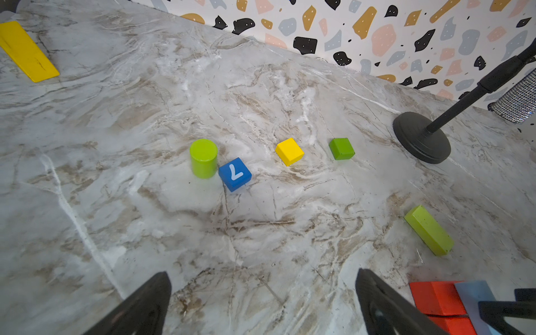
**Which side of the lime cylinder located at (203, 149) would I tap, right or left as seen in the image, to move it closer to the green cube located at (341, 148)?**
Left

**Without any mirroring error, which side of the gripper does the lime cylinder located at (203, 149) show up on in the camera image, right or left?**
Left

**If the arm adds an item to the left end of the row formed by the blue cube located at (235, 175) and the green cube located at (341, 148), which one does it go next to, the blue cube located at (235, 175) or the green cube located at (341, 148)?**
The blue cube

